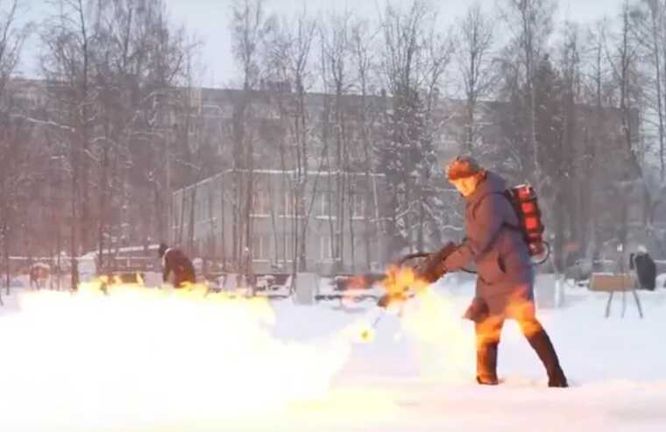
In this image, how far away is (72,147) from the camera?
44.7 metres

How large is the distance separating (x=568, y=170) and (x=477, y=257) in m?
48.7

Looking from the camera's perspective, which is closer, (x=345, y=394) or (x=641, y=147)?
(x=345, y=394)

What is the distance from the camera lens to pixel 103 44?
45906 mm

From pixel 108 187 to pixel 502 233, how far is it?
38838 mm

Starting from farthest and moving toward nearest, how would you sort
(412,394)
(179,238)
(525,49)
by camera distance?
(179,238) > (525,49) > (412,394)

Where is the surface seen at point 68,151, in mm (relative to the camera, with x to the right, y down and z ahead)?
(-11032, -2708, 45375)

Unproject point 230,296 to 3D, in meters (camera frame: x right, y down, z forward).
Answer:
(-2.75, 2.15, 29.03)

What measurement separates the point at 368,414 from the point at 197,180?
50111mm

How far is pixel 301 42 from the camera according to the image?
2057 inches

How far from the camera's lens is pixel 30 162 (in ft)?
152

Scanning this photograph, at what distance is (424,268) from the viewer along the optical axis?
28.6 ft

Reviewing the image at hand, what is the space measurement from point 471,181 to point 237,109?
140ft

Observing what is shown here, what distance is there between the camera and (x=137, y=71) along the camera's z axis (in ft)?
155

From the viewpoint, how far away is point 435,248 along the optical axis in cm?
5628

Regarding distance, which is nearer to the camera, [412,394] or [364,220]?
[412,394]

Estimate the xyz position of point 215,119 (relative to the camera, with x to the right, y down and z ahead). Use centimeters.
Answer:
(-664, -543, 6125)

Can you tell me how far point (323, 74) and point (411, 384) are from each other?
149 ft

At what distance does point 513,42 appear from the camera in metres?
49.3

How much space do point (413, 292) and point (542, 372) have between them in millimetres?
1656

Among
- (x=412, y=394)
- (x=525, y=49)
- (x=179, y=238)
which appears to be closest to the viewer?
(x=412, y=394)

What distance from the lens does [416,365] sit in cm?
1120

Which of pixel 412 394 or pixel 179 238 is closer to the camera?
pixel 412 394
